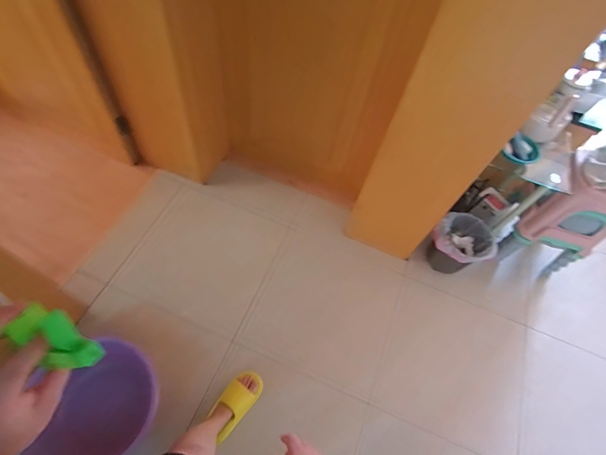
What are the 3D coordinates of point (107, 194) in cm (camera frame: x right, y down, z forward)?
(-108.1, -18.3, 191.2)

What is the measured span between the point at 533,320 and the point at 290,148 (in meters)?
1.503

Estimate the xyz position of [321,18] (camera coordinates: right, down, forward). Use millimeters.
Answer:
(65, -760, 1256)

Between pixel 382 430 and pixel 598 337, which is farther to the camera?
pixel 598 337

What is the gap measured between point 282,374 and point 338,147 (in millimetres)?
1052

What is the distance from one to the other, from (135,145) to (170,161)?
19.9 centimetres

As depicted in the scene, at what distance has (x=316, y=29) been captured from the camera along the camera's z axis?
50.96 inches

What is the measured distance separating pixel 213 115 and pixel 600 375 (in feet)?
7.225

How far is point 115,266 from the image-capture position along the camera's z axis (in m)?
1.612

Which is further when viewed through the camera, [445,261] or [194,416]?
[445,261]

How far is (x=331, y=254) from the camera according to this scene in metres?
1.747

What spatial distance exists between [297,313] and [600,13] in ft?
4.628

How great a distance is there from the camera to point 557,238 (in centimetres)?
154.2

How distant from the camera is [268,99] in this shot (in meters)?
1.652

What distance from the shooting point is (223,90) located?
1.698 m

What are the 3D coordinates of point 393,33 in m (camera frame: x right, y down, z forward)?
(0.307, -0.657, 1.168)

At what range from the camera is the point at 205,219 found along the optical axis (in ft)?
5.783

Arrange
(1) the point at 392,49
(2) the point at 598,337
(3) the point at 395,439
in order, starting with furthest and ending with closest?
(2) the point at 598,337 → (3) the point at 395,439 → (1) the point at 392,49

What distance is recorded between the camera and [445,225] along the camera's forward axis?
154.3 cm

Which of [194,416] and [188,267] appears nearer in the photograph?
[194,416]

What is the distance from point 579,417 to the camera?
4.794 ft

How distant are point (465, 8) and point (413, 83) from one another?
22.0 cm

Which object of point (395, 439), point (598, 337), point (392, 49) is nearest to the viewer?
point (392, 49)
